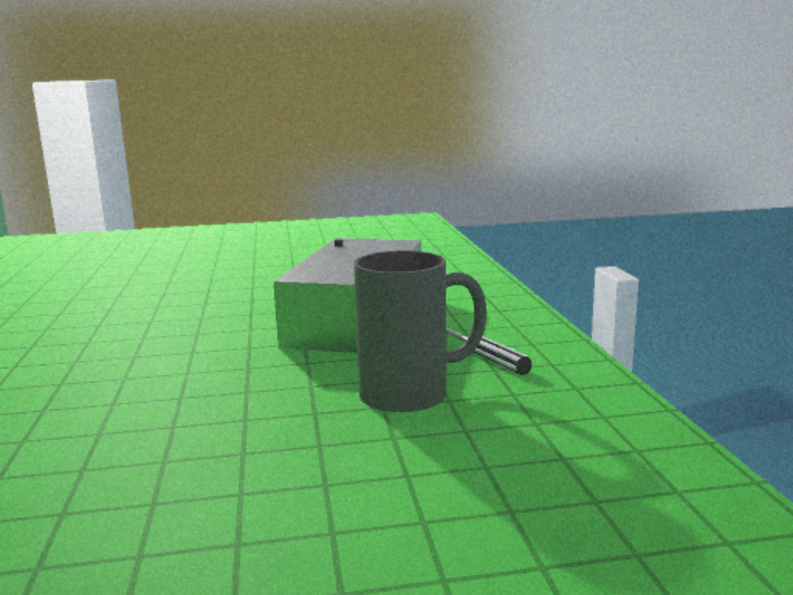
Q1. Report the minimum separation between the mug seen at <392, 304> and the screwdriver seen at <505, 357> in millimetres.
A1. roughly 37 millimetres

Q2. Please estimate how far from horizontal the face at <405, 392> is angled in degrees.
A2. roughly 90°

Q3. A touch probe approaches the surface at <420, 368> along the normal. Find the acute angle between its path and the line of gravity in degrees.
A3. roughly 90°

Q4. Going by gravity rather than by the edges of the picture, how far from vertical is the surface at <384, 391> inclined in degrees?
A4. roughly 0°

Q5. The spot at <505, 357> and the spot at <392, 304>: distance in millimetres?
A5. roughly 139 millimetres

